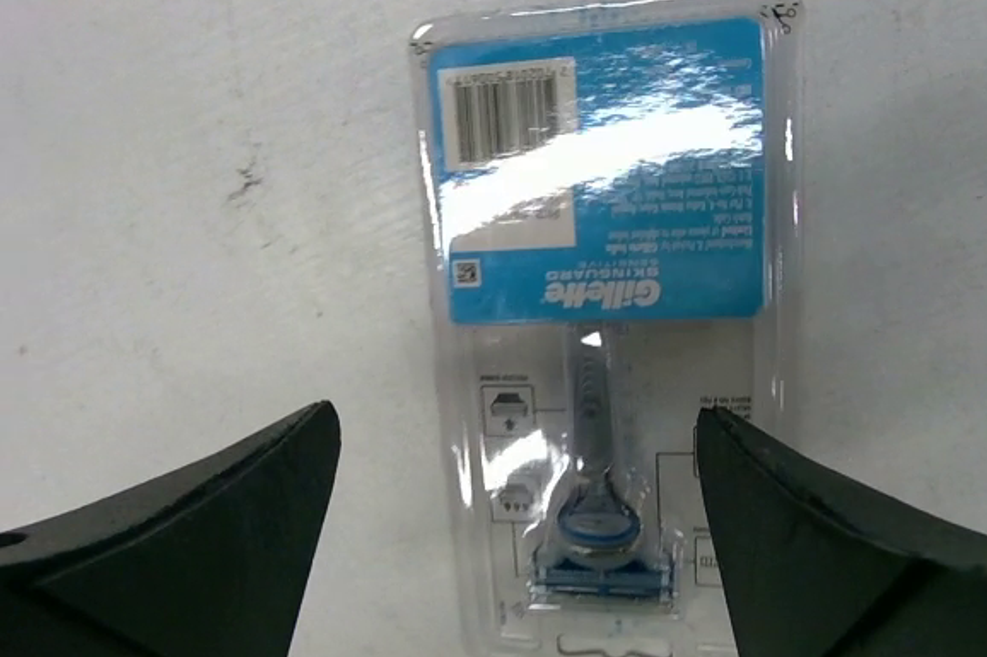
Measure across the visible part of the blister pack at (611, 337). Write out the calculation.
True span ≈ 10.2 cm
Opposite edges: (437, 351), (795, 323)
Span in the image = √((795 − 437)² + (351 − 323)²) = 359 px
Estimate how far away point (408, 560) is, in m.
0.219
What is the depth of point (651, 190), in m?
0.161
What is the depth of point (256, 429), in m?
0.219
